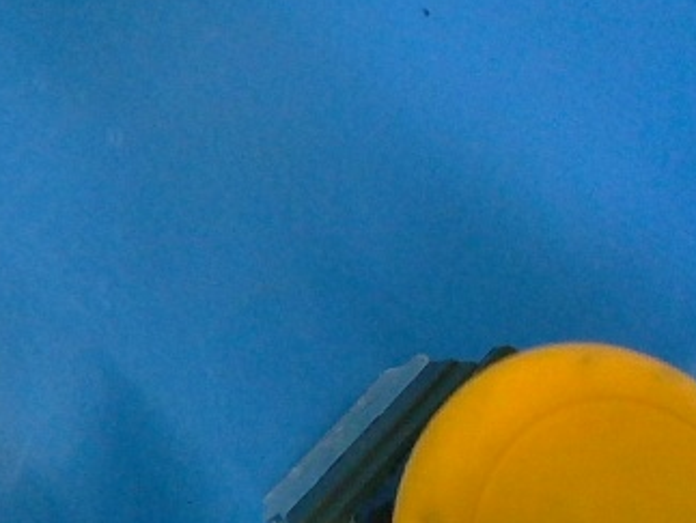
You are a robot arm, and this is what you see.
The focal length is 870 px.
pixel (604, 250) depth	16.3 centimeters
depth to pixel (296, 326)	14.6 centimeters
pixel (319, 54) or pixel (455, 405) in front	pixel (455, 405)
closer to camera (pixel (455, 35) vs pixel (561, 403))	pixel (561, 403)
